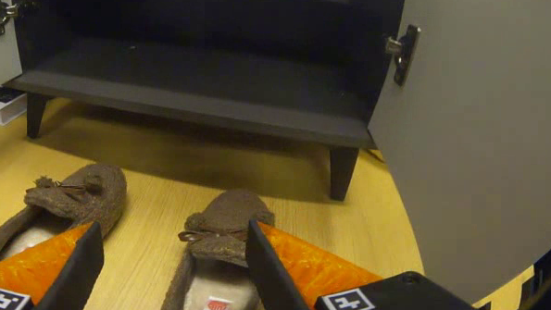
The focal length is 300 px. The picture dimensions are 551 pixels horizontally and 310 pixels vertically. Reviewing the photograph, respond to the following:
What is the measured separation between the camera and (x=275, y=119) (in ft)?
1.028

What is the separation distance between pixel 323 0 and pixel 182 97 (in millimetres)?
372

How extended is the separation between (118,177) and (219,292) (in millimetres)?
169

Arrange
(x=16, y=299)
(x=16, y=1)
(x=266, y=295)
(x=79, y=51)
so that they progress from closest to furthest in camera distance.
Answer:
(x=16, y=299)
(x=266, y=295)
(x=16, y=1)
(x=79, y=51)

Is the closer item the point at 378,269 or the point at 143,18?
the point at 378,269

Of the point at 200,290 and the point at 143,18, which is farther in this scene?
the point at 143,18

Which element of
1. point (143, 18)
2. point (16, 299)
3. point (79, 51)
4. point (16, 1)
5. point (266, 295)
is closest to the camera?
point (16, 299)

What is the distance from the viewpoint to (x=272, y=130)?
1.020ft

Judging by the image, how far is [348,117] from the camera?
1.146ft

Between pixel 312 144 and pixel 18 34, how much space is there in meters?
0.481

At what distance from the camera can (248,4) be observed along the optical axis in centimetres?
49.0

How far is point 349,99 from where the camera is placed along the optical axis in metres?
0.396

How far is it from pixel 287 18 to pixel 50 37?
425 millimetres

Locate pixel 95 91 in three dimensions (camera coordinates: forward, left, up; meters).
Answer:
(0.285, 0.202, 0.079)

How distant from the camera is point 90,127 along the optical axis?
397 millimetres

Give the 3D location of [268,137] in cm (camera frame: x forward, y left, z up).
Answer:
(48.6, 1.2, 3.2)

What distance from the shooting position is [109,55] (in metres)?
0.373

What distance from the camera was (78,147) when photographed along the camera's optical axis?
352mm

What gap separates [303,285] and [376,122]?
0.247 m

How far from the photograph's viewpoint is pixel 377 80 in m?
0.337

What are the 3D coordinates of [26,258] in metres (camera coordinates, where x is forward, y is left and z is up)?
(0.082, 0.091, -0.054)

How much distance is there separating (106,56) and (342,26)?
0.438m

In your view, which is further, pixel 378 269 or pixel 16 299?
pixel 378 269
